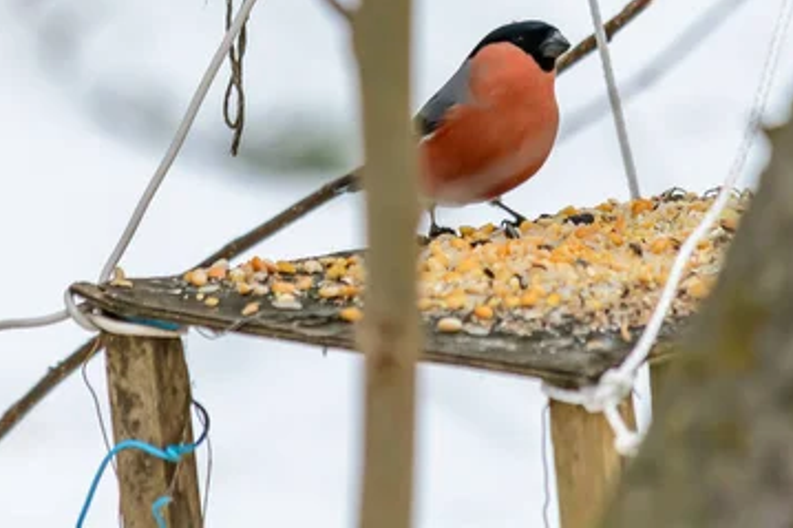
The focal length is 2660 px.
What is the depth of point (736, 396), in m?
0.840
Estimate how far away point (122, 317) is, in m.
1.326
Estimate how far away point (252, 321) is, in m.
1.259
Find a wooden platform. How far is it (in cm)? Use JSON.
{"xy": [471, 319], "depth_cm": 125.9}
